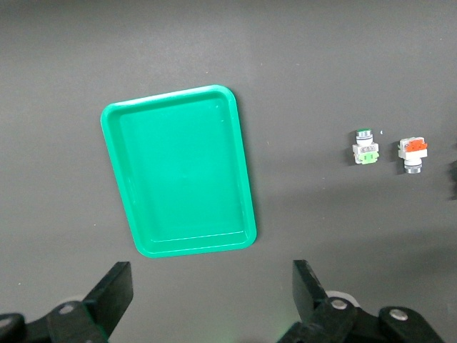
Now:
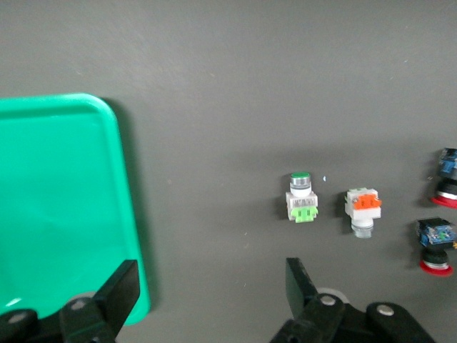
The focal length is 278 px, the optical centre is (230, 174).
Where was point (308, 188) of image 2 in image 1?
[370, 138]
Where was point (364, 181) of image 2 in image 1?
[412, 132]
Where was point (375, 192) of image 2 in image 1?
[422, 138]
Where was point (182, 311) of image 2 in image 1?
[277, 239]
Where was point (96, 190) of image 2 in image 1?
[217, 152]
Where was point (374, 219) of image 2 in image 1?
[422, 158]
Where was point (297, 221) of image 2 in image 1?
[363, 163]
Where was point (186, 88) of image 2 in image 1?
[280, 76]
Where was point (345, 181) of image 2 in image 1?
[397, 133]
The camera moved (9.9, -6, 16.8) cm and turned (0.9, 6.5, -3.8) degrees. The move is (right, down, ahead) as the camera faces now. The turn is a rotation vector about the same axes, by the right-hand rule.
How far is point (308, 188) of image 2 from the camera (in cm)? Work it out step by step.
Match in image 1: (370, 138)
Lens distortion: small
Without the rotation = (370, 138) rotated by (-0.9, -6.5, 3.8) degrees = (334, 152)
Parallax in y = 152 - 188 = -36 px
Pixels from centre = 152 - 174 = -22 px
Depth = (focal length × move down - pixels from centre × move ahead) / parallax = (278 × (-6) - (-22) × 16.8) / (-36) = (-1668 - (-369.6)) / (-36) = -1298.4 / (-36) = 36.1 cm
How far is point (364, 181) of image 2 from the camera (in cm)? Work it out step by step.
Match in image 1: (412, 132)
Lens distortion: small
Without the rotation = (412, 132) rotated by (-0.9, -6.5, 3.8) degrees = (372, 149)
Parallax in y = 149 - 181 = -32 px
Pixels from centre = 149 - 174 = -25 px
Depth = (focal length × move down - pixels from centre × move ahead) / parallax = (278 × (-6) - (-25) × 16.8) / (-32) = (-1668 - (-420)) / (-32) = -1248 / (-32) = 39.0 cm
